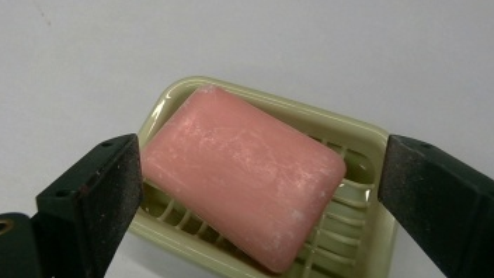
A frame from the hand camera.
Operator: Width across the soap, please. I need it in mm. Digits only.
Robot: 51
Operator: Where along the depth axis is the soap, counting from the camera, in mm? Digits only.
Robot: 121
